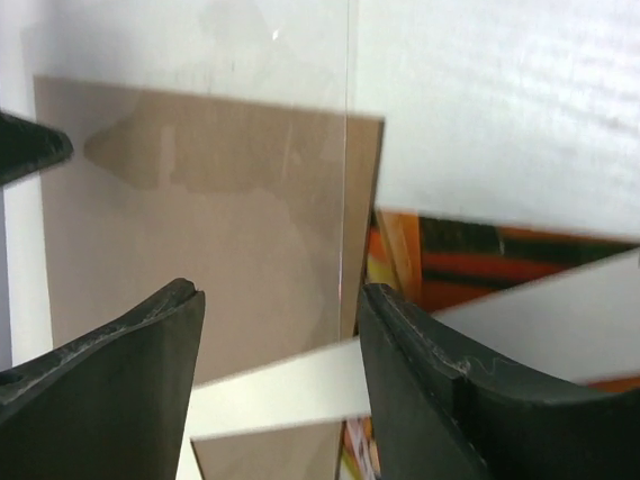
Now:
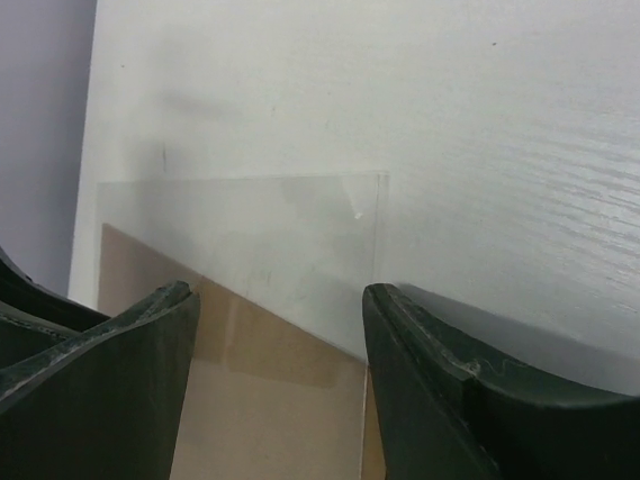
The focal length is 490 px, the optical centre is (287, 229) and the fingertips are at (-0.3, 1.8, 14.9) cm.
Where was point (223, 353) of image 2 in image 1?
[165, 180]
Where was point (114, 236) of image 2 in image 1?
[45, 84]
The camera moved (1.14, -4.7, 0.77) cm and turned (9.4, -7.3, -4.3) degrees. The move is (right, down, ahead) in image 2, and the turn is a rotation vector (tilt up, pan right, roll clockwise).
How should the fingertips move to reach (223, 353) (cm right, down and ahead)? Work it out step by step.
Match in image 1: (165, 180)
Lens distortion: small
Corrected for the turn = (165, 180) rotated by (-9.4, 7.3, 4.3) degrees = (231, 254)
Disparity in y = 254 - 353 = -99 px
Pixels from centre = 254 - 229 = 25 px
Depth = (focal length × move down - pixels from centre × move ahead) / disparity = (490 × (-4.7) - 25 × 0.77) / (-99) = (-2303 - 19.25) / (-99) = -2322.25 / (-99) = 23.5 cm
Right of the camera = (x - centre x) × depth / focal length = (223 - 287) × 23.5 / 490 = -3.1 cm
Down from the camera = (y - centre y) × depth / focal length = (353 - 229) × 23.5 / 490 = 5.9 cm
Offset = (right, down, depth) - fingertips = (-3.1, 5.9, 23.5) - (-0.3, 1.8, 14.9) = (-2.8, 4.1, 8.6) cm
Would closing now pinch that exact spot? no
